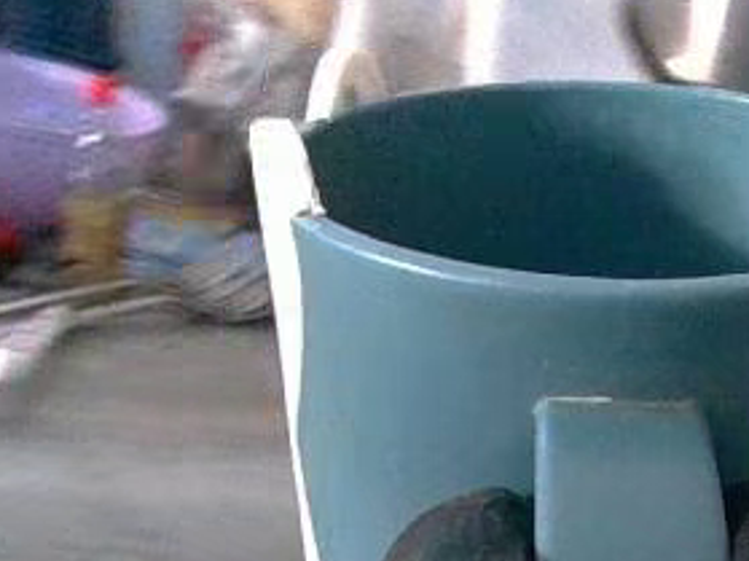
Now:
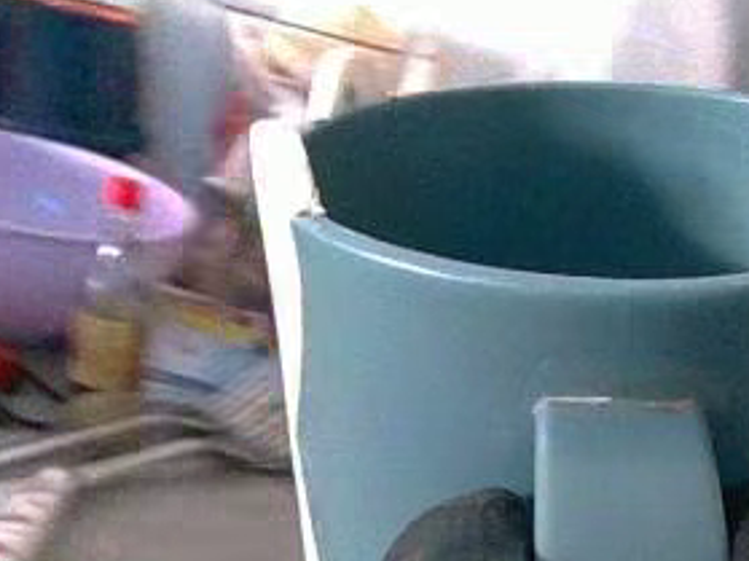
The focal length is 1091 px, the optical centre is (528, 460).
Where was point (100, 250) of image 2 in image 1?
[80, 143]
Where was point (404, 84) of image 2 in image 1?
[345, 5]
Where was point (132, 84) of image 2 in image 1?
[104, 6]
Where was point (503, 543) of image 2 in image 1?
on the gripper
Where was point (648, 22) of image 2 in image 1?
out of view
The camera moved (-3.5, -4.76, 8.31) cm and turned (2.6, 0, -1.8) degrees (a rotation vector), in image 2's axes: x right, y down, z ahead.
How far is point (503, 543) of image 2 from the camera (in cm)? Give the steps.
In image 1: it moves with the camera, so can't triangulate
Estimated depth ≈ 8.1 cm
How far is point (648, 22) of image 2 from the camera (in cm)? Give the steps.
In image 1: out of view, so can't triangulate
Estimated depth ≈ 44.7 cm
